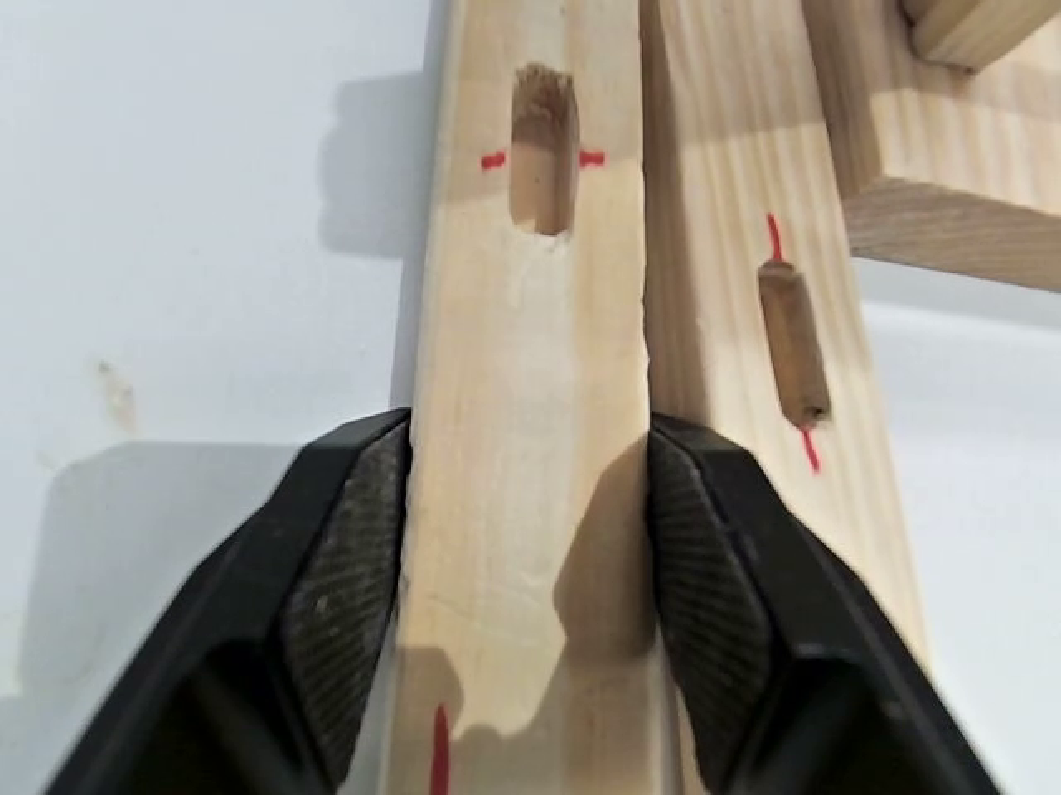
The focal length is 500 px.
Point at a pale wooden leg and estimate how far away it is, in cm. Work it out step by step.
Pixel: (531, 282)
Endpoints: (413, 397), (647, 397)
Apparent size = 647 − 413 = 234 px
Actual size ≈ 4.1 cm
Depth = focal length × actual size ÷ apparent size = 500 × 4.1 ÷ 234 = 8.8 cm
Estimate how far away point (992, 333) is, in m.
0.131
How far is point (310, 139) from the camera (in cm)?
11.6
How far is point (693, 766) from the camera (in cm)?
7.6
